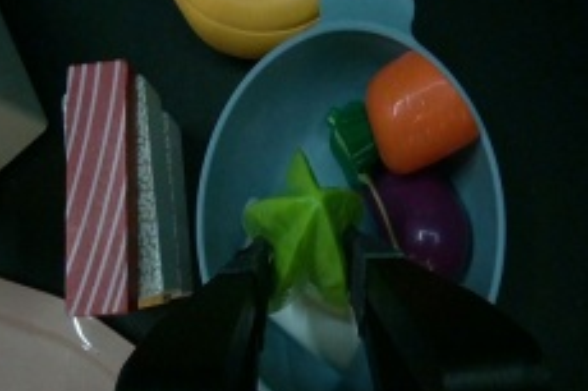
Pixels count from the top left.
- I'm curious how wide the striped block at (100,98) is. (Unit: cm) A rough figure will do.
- 3 centimetres or so.
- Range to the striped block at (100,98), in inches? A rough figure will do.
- Somewhere near 7 inches.
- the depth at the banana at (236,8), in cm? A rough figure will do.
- That's 21 centimetres.
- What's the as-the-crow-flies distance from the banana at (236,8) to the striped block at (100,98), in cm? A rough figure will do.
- 8 centimetres or so.
